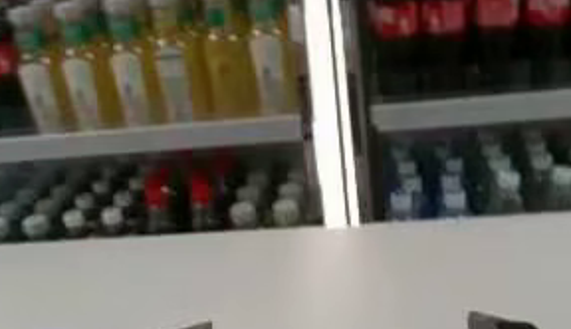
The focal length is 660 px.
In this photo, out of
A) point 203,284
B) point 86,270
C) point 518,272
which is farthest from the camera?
point 86,270

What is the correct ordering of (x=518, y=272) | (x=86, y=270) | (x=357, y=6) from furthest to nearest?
(x=357, y=6) → (x=86, y=270) → (x=518, y=272)

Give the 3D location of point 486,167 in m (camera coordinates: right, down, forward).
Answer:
(0.326, 0.005, 1.044)

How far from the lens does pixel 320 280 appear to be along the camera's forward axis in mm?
390

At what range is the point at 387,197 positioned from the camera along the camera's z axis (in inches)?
43.92

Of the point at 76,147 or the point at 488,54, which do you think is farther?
the point at 76,147

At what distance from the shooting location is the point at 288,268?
41.0cm

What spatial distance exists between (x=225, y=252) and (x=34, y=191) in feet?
3.033

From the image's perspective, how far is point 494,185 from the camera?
99.6cm

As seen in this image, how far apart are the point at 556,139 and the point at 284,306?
916 millimetres

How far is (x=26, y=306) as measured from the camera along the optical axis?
412 millimetres

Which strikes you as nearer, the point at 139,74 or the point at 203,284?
the point at 203,284

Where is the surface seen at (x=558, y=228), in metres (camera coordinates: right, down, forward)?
(0.175, 0.041, 0.409)

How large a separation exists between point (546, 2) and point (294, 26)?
1.166 feet

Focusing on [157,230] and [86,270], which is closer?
[86,270]

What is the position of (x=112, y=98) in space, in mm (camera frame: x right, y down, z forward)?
(-267, -102, 1042)

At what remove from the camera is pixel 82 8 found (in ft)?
3.352

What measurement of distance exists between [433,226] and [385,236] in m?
0.034

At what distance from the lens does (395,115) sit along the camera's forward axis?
3.095ft

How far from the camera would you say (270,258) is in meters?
0.425

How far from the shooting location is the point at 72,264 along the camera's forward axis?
454 millimetres

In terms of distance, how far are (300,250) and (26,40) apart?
2.484ft

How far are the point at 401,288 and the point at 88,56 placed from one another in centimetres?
77.7
